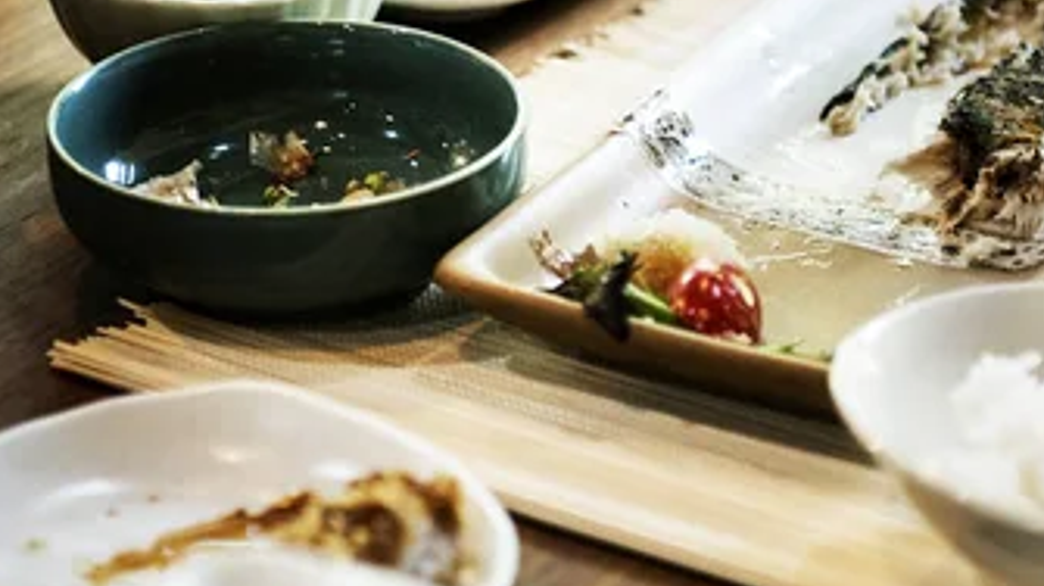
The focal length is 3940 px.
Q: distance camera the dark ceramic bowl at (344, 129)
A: 0.940 metres
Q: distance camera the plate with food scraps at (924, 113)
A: 0.996 metres
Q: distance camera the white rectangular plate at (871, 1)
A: 1.054 metres
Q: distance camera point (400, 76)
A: 0.946 metres
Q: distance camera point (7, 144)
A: 0.974 metres
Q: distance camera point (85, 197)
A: 0.880 metres
